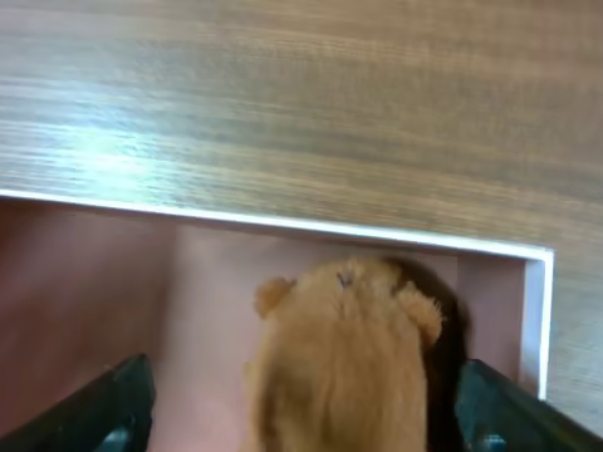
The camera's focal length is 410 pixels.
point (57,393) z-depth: 21.3 cm
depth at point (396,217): 20.2 cm
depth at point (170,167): 21.7 cm
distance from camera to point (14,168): 22.7 cm
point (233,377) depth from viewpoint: 20.3 cm
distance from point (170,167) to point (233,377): 11.3 cm
